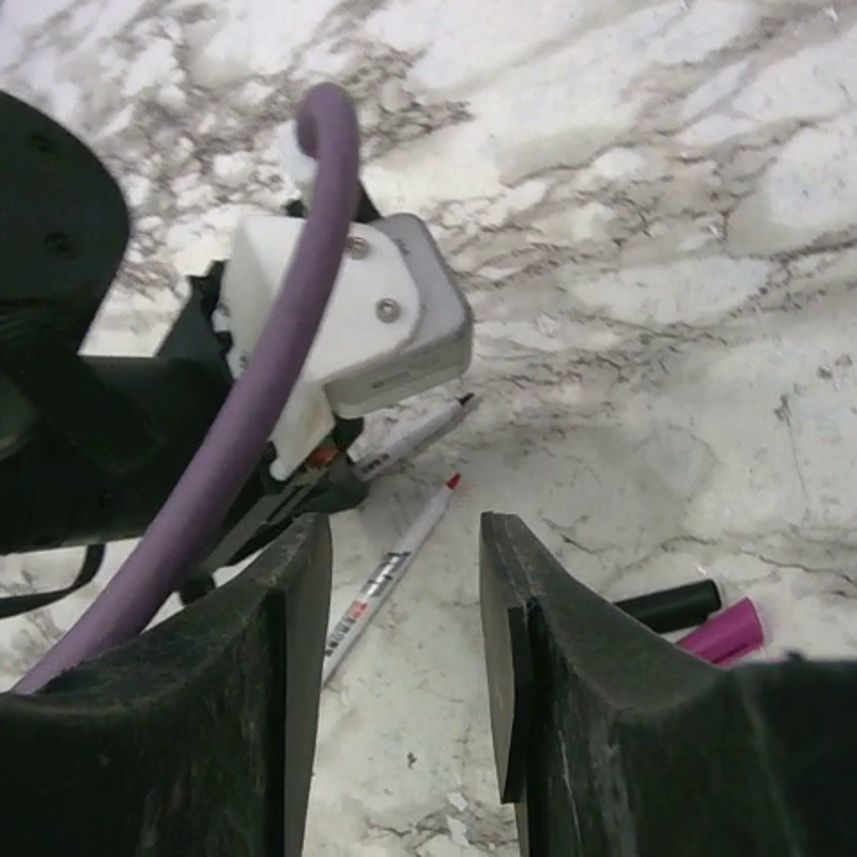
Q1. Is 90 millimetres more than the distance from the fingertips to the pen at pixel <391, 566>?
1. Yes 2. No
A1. 2

